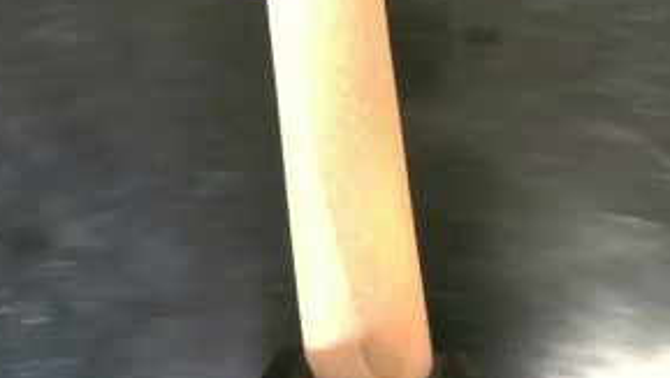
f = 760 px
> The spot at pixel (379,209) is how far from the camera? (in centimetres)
The depth is 8.3 cm.
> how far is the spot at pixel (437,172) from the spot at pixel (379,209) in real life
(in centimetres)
Somewhere around 9.0 cm.
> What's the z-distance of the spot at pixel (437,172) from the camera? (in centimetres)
Looks like 17.1 cm.
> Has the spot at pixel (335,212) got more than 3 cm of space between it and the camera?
Yes.
